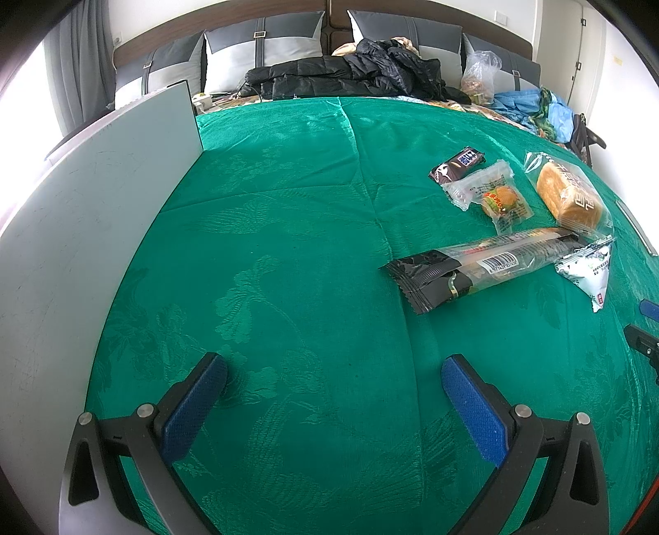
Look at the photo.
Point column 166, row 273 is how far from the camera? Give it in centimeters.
Somewhere near 14.2 cm.
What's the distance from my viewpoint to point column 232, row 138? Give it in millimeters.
I'd say 269 mm.
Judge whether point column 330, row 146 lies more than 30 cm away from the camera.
No
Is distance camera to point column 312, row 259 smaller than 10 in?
Yes
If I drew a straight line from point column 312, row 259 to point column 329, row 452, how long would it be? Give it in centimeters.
About 10.3 cm.
